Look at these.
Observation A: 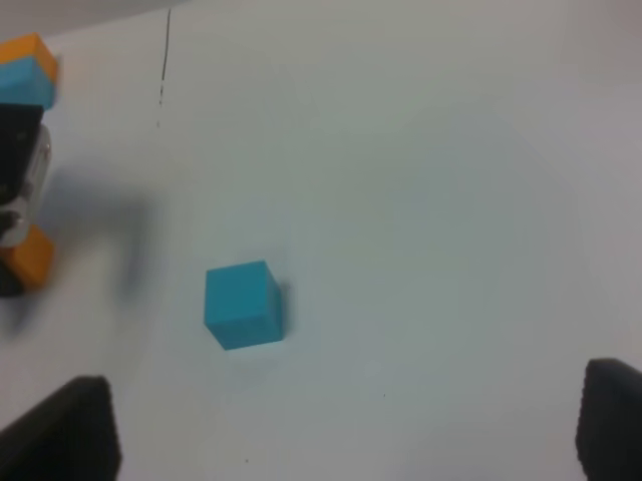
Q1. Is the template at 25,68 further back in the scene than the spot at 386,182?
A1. yes

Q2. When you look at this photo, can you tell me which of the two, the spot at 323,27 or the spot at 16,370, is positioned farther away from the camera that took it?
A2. I think the spot at 323,27.

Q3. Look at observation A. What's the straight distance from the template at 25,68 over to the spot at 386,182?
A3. That's roughly 0.393 metres.

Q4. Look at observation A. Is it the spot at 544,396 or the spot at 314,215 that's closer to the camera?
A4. The spot at 544,396 is closer.

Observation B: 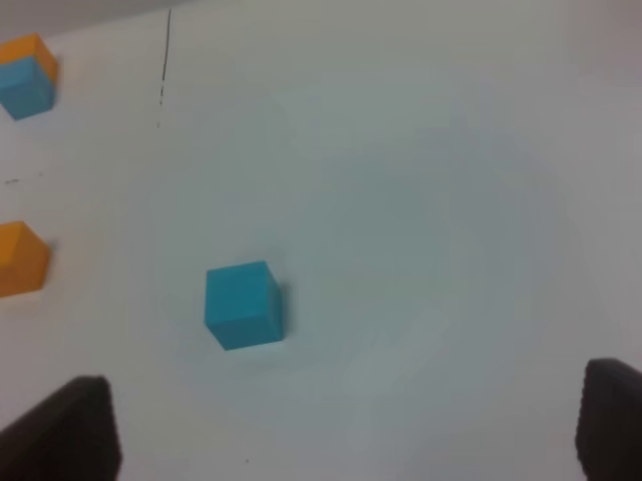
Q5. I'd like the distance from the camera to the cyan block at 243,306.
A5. It's 0.389 metres away.

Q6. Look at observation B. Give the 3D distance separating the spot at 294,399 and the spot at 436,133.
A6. About 0.256 metres.

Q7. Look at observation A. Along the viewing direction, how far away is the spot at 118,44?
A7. Maybe 0.682 metres.

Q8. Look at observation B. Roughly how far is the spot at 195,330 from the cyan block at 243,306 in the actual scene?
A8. The distance is about 0.064 metres.

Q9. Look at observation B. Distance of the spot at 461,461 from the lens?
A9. The camera is 0.351 metres from the spot at 461,461.

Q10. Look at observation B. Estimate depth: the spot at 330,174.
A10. Roughly 0.506 metres.

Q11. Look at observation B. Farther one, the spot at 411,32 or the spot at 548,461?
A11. The spot at 411,32, it's more distant.

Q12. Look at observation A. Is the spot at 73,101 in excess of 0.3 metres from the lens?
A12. yes

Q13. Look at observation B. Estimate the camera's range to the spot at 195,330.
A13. Roughly 0.434 metres.

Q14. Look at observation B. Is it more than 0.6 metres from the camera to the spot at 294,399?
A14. no

